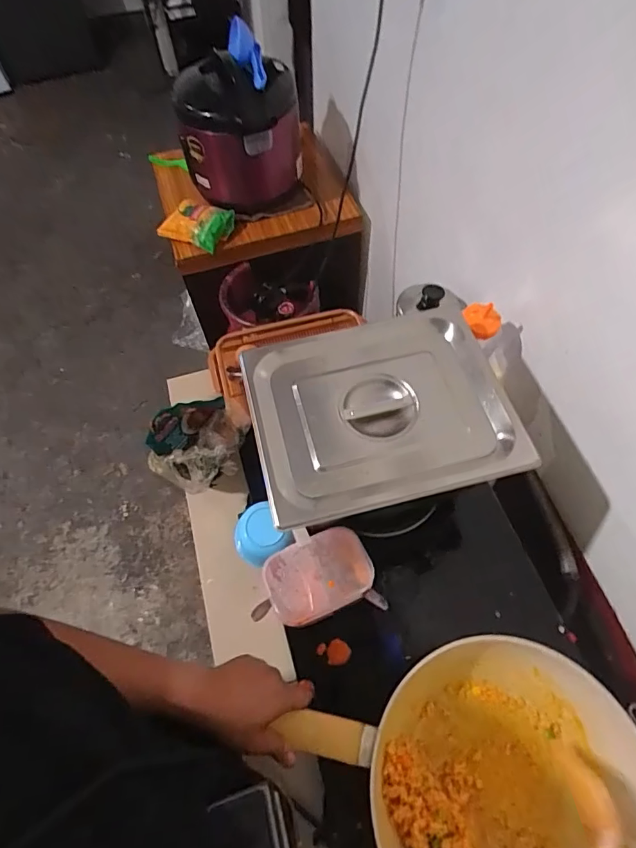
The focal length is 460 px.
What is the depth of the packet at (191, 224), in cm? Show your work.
Edge pixels: (170, 214), (230, 235)
True size ≈ 16.5 cm
Size in pixels = √((230 - 170)² + (235 - 214)²) = 64 px
Distance from the camera = focal length · true size / size in pixels = 460 · 16.5 / 64 = 118.6 cm
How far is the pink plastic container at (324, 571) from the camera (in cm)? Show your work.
Edge pixels: (270, 603), (367, 551)
True size ≈ 15.0 cm
Size in pixels = √((367 - 270)² + (603 - 551)²) = 110 px
Distance from the camera = focal length · true size / size in pixels = 460 · 15.0 / 110 = 62.7 cm
